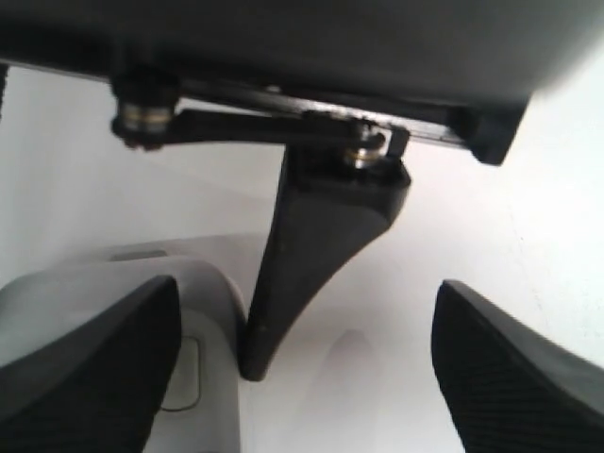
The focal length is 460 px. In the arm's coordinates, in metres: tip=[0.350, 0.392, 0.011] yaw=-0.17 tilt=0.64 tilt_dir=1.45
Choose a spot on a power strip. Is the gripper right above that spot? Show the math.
Power strip: pixel (212, 378)
Where the gripper would land: (307, 337)
Offset right in the picture ≈ -0.023 m
Offset up in the picture ≈ -0.010 m
Picture right, in the arm's axes = (cos(yaw), sin(yaw)) = (cos(-0.17), sin(-0.17)) = (0.986, -0.169)
Picture up, in the arm's axes = (-sin(yaw), cos(yaw)) = (0.169, 0.986)
Move = offset right × picture right + offset up × picture up = -0.023 × (0.986, -0.169) + (-0.010) × (0.169, 0.986) = (-0.024, -0.006) m
New position = tip + move = (0.350, 0.392) + (-0.024, -0.006) = (0.326, 0.386) m
Distance to move = √((-0.024)² + (-0.006)²) = 0.025 m
Lined up (within 0.02 m)? 0.025 ≥ 0.02, so no
